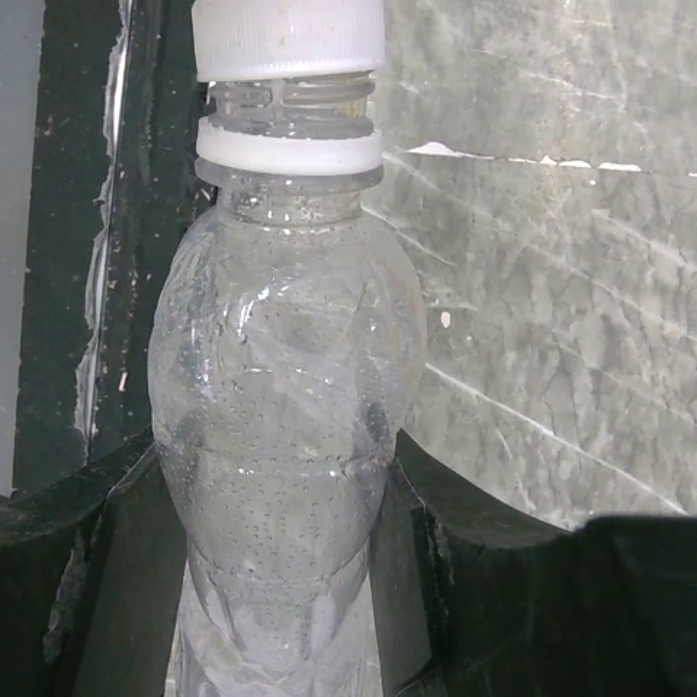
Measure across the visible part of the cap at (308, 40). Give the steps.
True span ≈ 2.8 cm
Opposite edges: (195, 40), (384, 40)
Span in pixels = 384 - 195 = 189 px
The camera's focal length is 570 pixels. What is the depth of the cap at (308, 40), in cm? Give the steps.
Depth = focal length · true span / span in pixels = 570 · 2.8 / 189 = 8.4 cm
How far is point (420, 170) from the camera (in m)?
0.30
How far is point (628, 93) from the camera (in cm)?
27.2
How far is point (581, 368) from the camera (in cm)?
28.6
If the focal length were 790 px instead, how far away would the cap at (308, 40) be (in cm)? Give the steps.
Depth = focal length · true span / span in pixels = 790 · 2.8 / 189 = 11.7 cm
